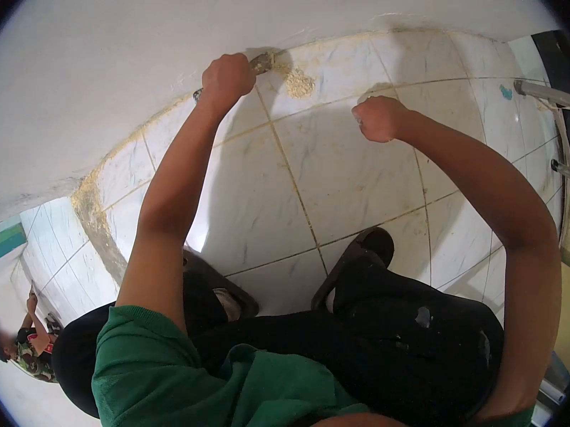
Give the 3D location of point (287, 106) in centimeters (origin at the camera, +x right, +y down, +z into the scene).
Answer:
(0.6, -22.1, 41.5)

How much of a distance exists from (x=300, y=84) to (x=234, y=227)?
1.138 ft

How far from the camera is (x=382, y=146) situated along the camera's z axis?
1.438 ft

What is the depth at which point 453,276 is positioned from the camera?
1.728 ft

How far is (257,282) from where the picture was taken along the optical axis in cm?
52.3

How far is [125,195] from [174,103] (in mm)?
270

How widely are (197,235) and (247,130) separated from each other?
26.8 cm

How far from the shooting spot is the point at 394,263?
50.7cm

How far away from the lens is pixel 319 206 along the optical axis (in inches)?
18.73

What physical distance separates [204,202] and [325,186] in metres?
0.268

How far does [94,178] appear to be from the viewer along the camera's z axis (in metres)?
0.452

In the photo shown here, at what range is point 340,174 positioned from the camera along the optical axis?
45.4cm

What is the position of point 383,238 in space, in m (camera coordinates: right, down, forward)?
(0.231, 0.059, 0.473)

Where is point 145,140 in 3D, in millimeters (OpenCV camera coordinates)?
(-336, -179, 430)

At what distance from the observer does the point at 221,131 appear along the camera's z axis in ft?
1.406

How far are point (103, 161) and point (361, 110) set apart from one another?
646 millimetres

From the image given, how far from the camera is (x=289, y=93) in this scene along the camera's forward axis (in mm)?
406
